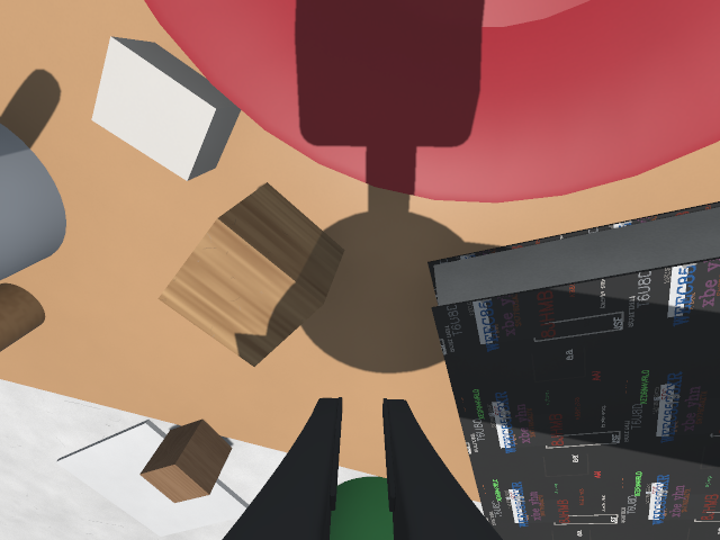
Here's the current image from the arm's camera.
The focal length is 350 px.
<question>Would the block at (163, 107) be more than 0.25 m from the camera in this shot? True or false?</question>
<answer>False.</answer>
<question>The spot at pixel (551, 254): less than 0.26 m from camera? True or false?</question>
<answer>True.</answer>
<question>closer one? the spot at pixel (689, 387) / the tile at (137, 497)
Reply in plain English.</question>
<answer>Of the spot at pixel (689, 387) and the tile at (137, 497), the one in front from the camera's view is the spot at pixel (689, 387).</answer>
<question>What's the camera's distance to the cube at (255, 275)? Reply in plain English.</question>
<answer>The distance from the camera to the cube at (255, 275) is 0.103 m.</answer>
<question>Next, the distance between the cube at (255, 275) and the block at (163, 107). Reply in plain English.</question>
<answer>A straight line from the cube at (255, 275) to the block at (163, 107) would be 0.055 m long.</answer>
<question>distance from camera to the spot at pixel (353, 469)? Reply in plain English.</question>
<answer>The spot at pixel (353, 469) appears at a camera distance of 0.205 m.</answer>
